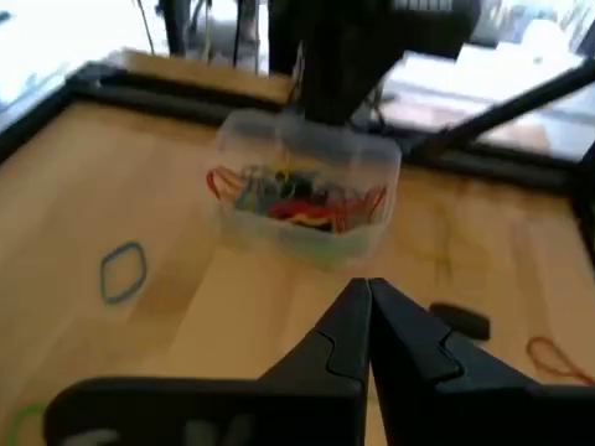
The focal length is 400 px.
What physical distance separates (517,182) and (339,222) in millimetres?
278

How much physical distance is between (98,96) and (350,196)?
40.0 cm

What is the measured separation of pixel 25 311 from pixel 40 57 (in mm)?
2673

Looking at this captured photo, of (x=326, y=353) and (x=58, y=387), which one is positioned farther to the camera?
(x=58, y=387)

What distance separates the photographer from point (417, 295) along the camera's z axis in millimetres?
407

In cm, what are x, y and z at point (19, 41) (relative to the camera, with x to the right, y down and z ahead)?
(-172.0, -112.6, 257.0)

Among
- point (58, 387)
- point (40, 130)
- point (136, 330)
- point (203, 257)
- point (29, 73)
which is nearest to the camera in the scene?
point (58, 387)

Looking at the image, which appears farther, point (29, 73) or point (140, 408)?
point (29, 73)

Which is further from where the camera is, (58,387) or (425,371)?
(58,387)

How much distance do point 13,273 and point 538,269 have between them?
0.550 m

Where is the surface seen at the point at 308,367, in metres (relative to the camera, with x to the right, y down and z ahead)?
(0.002, 0.022, 0.060)

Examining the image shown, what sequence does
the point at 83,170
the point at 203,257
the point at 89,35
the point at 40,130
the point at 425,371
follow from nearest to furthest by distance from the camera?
the point at 425,371
the point at 203,257
the point at 83,170
the point at 40,130
the point at 89,35

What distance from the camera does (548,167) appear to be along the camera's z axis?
1.798 feet

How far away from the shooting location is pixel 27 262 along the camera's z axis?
1.334 ft

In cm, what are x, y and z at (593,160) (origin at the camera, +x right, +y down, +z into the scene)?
(37.5, -8.0, 48.6)

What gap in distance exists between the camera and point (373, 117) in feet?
1.956

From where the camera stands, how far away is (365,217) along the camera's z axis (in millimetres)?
453

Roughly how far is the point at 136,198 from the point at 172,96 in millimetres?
219

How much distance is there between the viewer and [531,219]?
1.629ft

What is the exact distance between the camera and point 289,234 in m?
0.400

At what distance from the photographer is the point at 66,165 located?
506mm

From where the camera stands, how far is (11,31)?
264.8 cm

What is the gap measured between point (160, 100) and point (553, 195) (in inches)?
22.50
